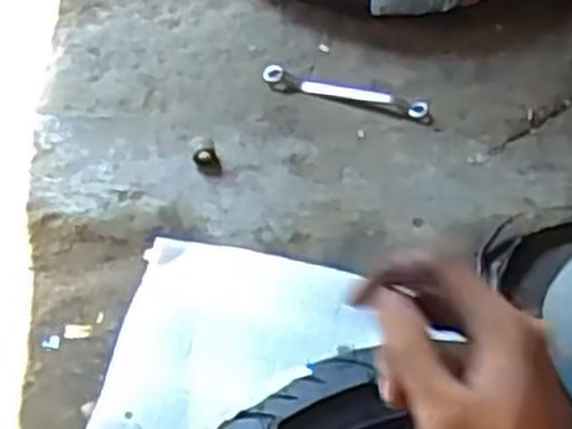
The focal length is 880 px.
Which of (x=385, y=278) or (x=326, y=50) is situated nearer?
(x=385, y=278)

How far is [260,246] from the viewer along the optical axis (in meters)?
0.885

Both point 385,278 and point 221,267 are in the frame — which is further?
point 221,267

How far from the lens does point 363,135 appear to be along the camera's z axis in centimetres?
98.2

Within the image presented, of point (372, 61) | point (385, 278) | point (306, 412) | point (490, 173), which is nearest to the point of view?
point (385, 278)

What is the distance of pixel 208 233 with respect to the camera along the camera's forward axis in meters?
0.896

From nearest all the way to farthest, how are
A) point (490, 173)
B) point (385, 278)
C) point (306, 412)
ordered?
point (385, 278) → point (306, 412) → point (490, 173)

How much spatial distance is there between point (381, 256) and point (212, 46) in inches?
13.95

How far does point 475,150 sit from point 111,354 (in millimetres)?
439

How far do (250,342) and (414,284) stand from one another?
1.262 ft

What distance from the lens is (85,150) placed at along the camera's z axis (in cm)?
94.7

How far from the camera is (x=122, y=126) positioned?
3.186 ft

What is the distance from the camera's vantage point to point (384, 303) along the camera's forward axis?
1.402 feet

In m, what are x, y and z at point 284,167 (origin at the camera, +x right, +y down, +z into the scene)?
(-0.002, -0.052, 0.954)

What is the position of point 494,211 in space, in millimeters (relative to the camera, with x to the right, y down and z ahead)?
(216, -4, 914)

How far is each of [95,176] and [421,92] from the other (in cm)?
37.6

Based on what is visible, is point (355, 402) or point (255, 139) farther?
point (255, 139)

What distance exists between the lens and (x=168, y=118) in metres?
0.985

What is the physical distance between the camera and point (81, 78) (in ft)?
3.347

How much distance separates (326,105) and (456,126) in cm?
14.9

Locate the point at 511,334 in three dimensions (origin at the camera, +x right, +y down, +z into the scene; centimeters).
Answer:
(10.2, 5.4, 40.6)

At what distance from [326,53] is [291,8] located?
8.9 cm

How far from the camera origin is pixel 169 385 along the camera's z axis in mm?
773
